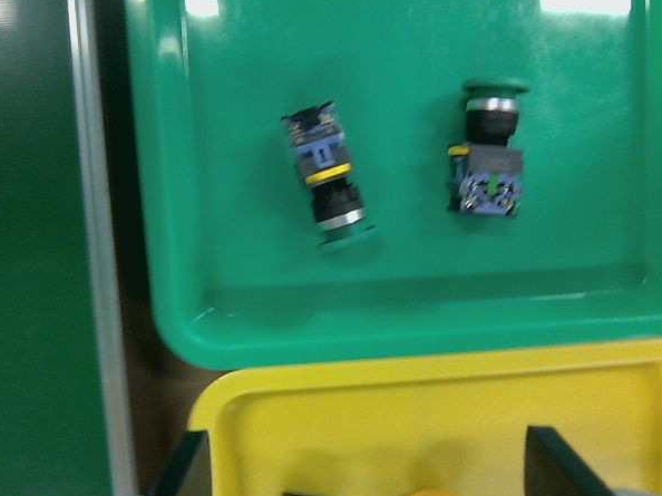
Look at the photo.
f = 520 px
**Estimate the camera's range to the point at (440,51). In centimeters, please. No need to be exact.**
Around 31cm.

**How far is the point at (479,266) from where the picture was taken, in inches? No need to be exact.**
Somewhere near 13in.

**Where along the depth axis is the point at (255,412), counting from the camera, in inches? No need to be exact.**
Looks like 12in.

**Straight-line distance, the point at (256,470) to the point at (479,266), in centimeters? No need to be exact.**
I get 19cm.

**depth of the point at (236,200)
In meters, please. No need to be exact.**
I'd estimate 0.31m.

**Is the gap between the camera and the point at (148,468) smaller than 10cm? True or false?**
false

